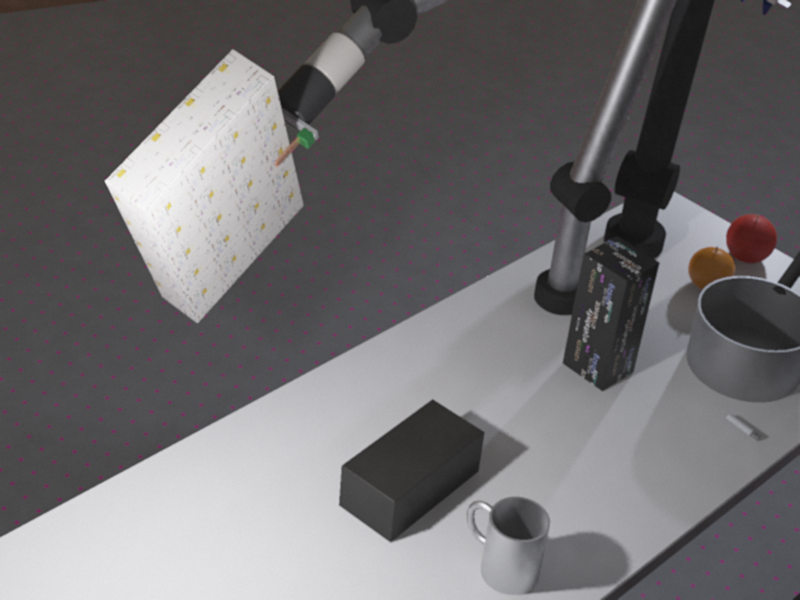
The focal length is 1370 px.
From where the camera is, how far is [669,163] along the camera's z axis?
209.7 centimetres

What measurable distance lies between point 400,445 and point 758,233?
765 mm

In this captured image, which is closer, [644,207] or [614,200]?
[644,207]

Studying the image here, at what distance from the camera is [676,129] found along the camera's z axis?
2065mm

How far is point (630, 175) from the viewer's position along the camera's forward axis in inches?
82.70

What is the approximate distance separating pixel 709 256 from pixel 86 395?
4.914 feet

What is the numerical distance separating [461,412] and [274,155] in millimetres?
461

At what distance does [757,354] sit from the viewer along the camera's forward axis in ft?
6.136

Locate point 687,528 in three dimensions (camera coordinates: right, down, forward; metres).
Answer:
(0.361, 0.287, 1.726)

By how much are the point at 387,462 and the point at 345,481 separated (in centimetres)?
5.6

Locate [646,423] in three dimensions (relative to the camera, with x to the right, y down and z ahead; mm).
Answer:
(336, 168, 1874)

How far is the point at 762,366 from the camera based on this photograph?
1.882 meters

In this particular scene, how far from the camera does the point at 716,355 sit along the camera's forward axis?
75.07 inches

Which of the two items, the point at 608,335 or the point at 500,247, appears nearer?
the point at 608,335

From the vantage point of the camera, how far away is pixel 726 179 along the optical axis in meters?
3.899

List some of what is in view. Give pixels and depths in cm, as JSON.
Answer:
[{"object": "mug", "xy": [507, 554], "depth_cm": 158.0}]

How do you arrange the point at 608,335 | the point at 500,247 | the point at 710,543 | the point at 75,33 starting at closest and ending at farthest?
the point at 608,335 < the point at 710,543 < the point at 500,247 < the point at 75,33

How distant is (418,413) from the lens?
1.750 meters
